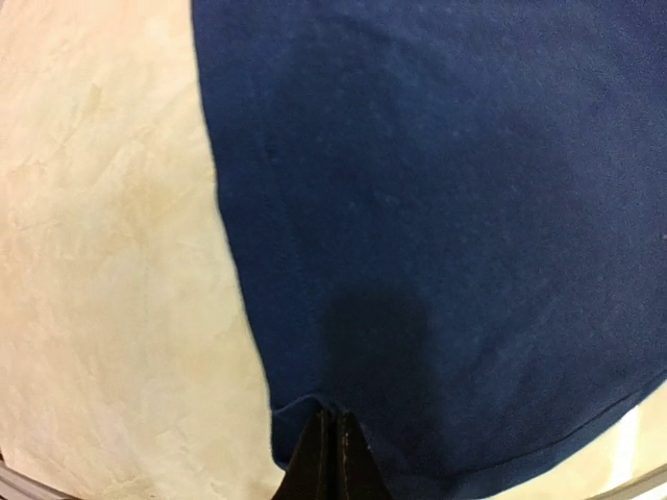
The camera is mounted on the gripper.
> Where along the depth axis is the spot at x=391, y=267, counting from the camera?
About 123 mm
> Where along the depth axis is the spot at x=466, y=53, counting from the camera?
About 121 mm
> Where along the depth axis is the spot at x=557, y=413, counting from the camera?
About 109 mm
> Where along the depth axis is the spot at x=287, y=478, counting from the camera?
About 61 mm
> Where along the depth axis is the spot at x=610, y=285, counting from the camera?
About 108 mm
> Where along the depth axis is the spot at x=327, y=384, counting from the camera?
About 125 mm
